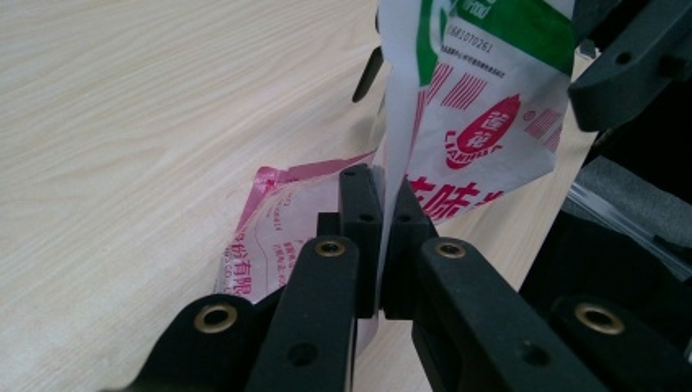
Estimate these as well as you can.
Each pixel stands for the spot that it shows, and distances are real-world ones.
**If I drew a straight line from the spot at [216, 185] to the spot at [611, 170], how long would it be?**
Approx. 1616 millimeters

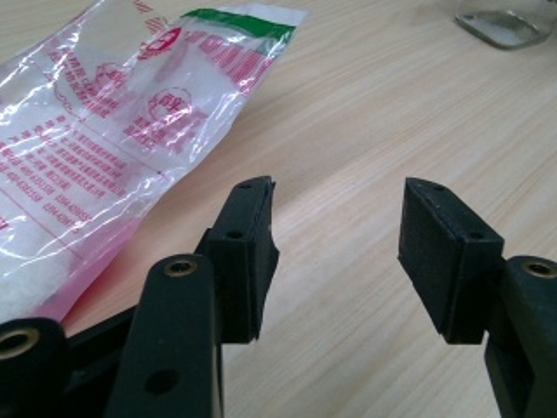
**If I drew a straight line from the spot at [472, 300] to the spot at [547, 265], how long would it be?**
Approx. 16 millimeters

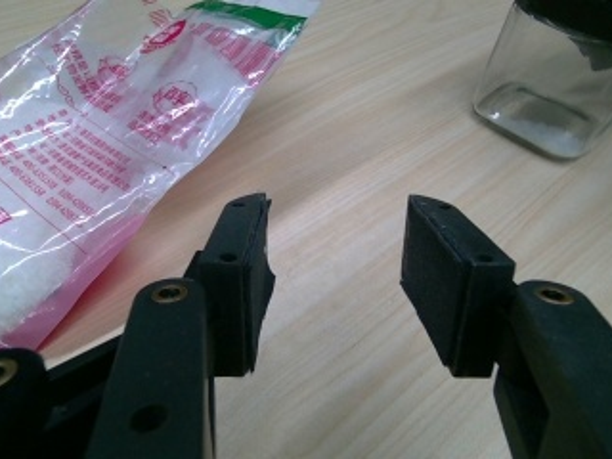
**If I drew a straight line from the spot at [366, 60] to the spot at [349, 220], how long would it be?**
Approx. 152 millimeters

